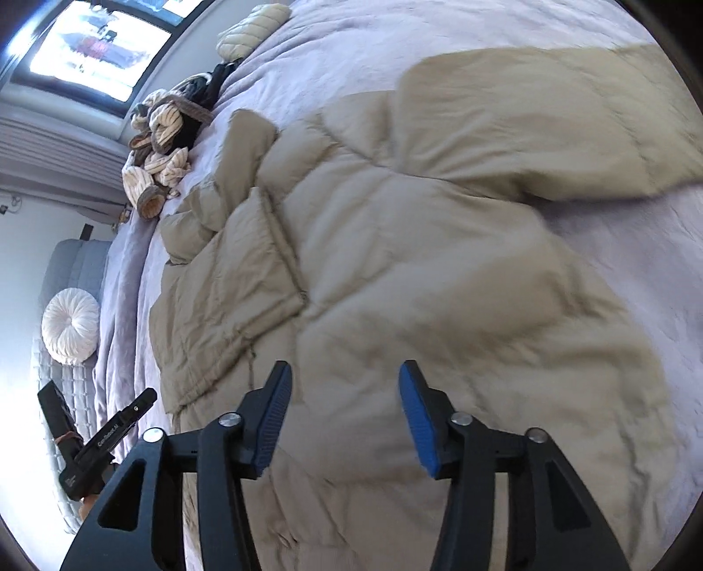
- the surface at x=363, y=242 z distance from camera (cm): 17.4
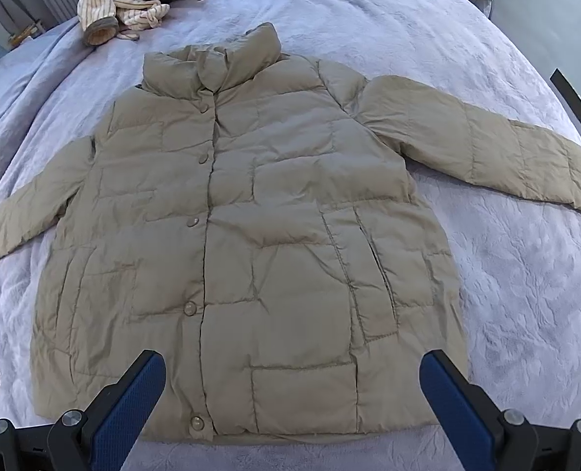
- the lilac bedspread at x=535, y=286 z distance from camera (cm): 29.3
